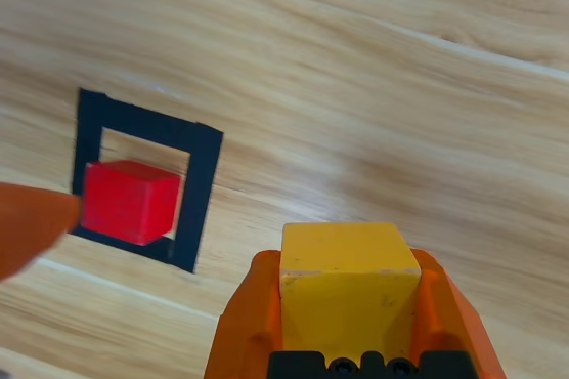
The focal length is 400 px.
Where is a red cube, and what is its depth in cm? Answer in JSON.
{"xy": [128, 201], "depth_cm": 23.5}
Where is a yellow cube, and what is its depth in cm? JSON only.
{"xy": [347, 280], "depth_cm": 12.2}
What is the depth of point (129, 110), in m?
0.262
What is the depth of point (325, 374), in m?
0.078
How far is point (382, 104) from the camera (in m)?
0.241
